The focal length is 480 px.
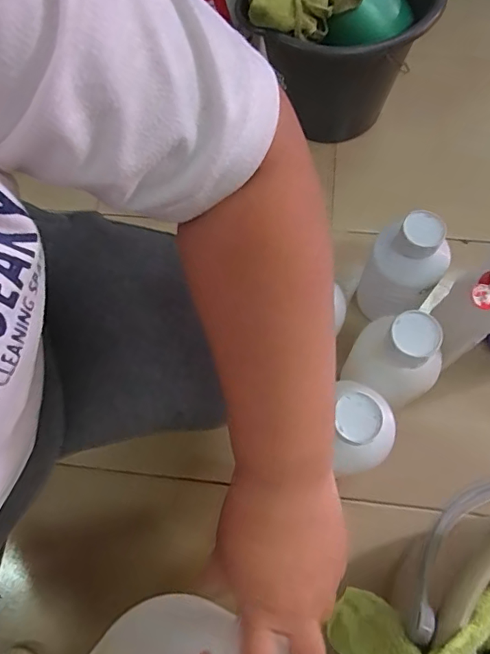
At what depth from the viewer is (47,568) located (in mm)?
668

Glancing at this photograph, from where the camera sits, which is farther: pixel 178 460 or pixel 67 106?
pixel 178 460

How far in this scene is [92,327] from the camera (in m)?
0.379

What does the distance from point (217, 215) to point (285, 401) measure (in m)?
0.102

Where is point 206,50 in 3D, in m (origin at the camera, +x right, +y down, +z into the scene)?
(-0.015, -0.113, 0.183)

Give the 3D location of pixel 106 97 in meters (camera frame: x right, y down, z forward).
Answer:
(-0.050, -0.084, 0.164)

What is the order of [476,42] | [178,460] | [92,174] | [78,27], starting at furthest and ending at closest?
1. [476,42]
2. [178,460]
3. [92,174]
4. [78,27]

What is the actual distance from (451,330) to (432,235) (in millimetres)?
114

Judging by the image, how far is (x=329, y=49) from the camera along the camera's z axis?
596 mm

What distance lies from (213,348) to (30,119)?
14.6 cm

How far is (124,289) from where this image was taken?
382 mm

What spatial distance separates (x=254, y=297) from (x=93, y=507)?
0.546 m

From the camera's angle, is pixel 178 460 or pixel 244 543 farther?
pixel 178 460

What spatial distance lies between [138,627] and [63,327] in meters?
0.223

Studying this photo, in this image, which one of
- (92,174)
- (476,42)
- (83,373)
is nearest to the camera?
(92,174)

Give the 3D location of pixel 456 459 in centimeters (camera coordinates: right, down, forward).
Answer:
(28.0, 16.7, 65.7)

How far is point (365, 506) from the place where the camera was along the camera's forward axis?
66.2 centimetres

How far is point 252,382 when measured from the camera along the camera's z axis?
260mm

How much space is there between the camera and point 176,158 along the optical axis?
0.656ft

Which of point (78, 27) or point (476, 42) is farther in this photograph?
point (476, 42)

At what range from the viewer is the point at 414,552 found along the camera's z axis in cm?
63.9

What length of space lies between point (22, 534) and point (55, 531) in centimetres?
4.2

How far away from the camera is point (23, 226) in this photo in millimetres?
185
